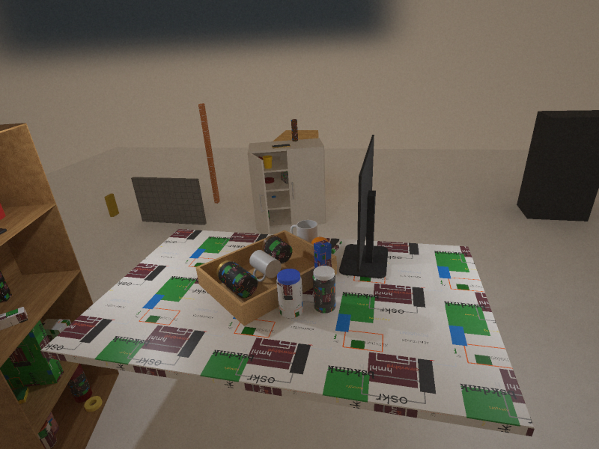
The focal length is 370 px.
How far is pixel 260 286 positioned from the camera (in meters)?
1.293

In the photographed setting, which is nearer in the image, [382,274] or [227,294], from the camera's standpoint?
[227,294]

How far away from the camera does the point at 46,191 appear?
144.9 cm

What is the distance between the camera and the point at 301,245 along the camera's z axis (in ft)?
4.724

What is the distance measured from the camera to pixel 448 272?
4.318 feet

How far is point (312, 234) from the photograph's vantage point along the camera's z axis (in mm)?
1485

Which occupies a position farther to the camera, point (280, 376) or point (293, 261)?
point (293, 261)

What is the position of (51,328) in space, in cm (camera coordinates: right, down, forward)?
(-101.8, 42.5, 150.6)

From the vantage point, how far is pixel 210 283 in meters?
1.229

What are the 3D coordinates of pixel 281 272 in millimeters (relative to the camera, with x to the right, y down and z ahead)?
(-53, 146, 1113)

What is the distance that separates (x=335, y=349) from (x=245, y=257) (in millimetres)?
551

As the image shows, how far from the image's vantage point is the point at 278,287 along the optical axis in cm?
110.1

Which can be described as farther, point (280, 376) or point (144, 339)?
point (144, 339)

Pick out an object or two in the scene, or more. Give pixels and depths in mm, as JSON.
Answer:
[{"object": "mug", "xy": [264, 265], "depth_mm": 1266}, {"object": "monitor", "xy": [380, 253], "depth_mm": 1437}, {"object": "jar", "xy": [277, 248], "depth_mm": 1312}]

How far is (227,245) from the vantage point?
62.35 inches

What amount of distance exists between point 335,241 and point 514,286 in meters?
1.519

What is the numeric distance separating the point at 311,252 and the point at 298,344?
1.440 ft

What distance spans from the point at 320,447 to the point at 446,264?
89.8 centimetres
